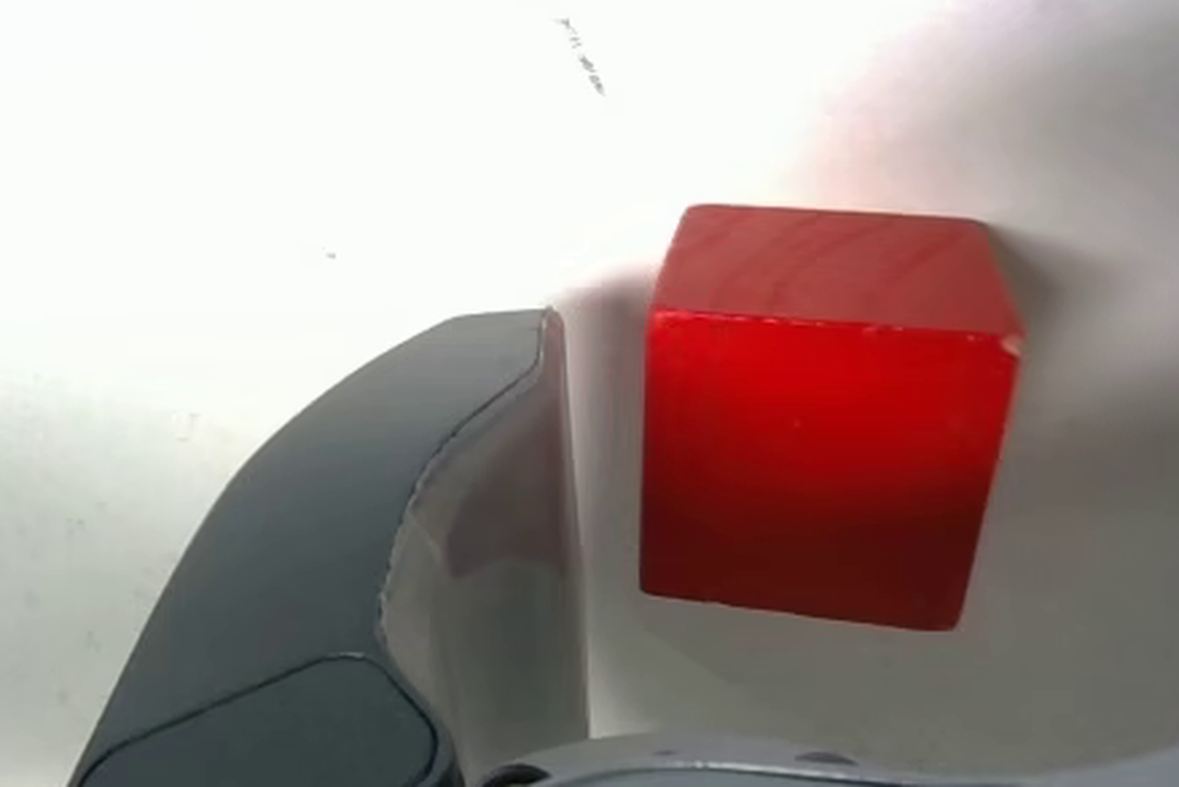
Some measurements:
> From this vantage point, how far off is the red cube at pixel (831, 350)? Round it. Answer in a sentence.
I'd say 0.11 m.
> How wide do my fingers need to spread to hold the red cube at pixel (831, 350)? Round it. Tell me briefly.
The red cube at pixel (831, 350): about 0.04 m.
